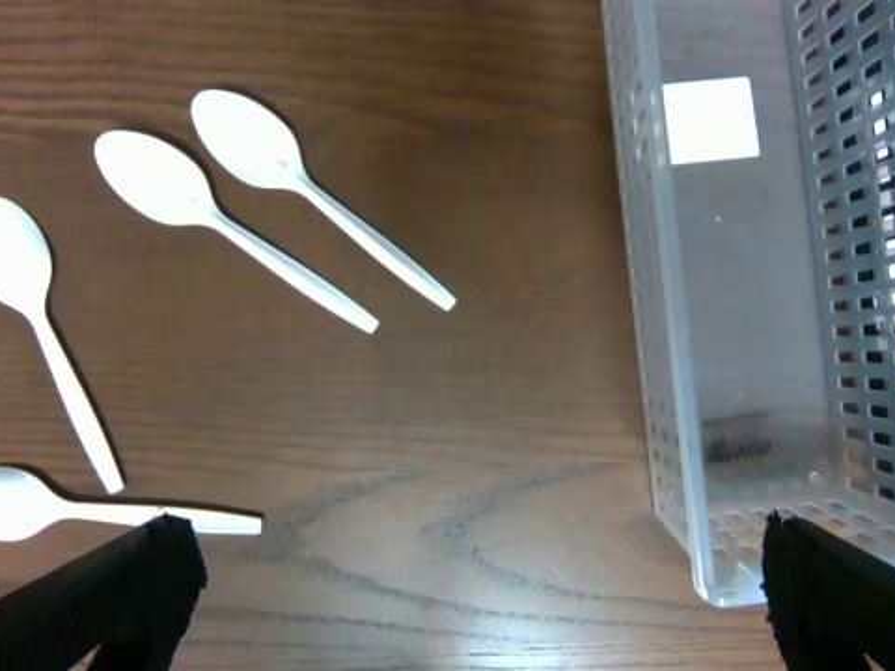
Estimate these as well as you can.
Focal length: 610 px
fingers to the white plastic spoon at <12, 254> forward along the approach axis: 0.230 m
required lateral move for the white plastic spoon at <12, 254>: Left
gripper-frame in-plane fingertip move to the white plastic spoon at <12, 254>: 0.242 m to the left, then 0.028 m down
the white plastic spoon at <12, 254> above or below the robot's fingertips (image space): Above
